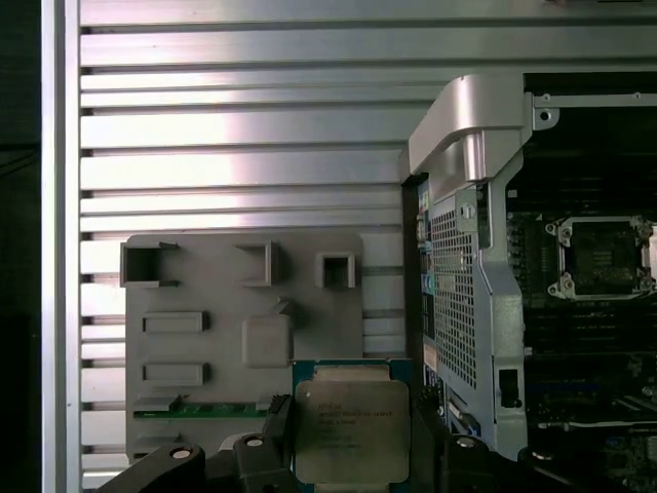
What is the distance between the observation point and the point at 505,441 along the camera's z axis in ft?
0.690

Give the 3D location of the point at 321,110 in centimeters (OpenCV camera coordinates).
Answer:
(-0.5, -13.5, 38.7)

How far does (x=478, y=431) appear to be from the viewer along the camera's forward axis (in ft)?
0.759

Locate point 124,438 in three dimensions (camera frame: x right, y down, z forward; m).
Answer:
(-0.189, 0.173, 0.375)

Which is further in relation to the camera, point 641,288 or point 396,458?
point 641,288

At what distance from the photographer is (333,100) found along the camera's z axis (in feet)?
1.271

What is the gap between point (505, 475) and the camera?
0.105 m

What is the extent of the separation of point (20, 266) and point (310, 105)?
123.9 cm

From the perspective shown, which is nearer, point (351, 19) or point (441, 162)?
point (441, 162)

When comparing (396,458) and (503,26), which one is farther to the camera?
(503,26)

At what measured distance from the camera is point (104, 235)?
385mm

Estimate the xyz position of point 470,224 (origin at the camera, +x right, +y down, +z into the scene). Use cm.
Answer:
(8.1, -1.6, 22.9)

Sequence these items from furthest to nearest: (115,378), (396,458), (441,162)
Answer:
(115,378) → (441,162) → (396,458)

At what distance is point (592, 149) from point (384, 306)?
224mm

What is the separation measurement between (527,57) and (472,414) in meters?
0.338

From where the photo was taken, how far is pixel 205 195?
15.14 inches

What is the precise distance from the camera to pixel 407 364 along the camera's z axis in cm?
16.3

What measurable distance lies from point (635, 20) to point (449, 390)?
1.313ft

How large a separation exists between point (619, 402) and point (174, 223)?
0.410 m

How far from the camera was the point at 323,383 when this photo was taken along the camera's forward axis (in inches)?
5.93

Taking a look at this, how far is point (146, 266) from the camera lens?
1.206 feet

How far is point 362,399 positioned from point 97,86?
1.304ft

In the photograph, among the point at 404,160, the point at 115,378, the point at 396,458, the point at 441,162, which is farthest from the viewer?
the point at 115,378
